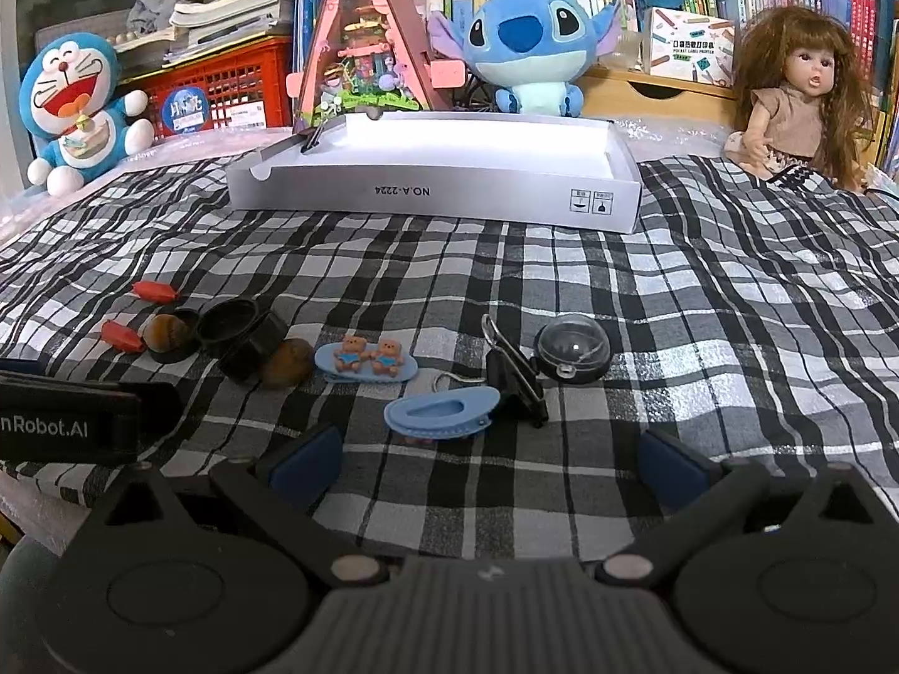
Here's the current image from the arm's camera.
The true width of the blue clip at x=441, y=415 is 0.6 in.
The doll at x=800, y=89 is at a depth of 16.1 in.
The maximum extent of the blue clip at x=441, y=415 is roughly 1.4 in.
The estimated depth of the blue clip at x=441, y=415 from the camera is 6.1 in.
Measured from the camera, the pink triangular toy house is 18.2 in away.
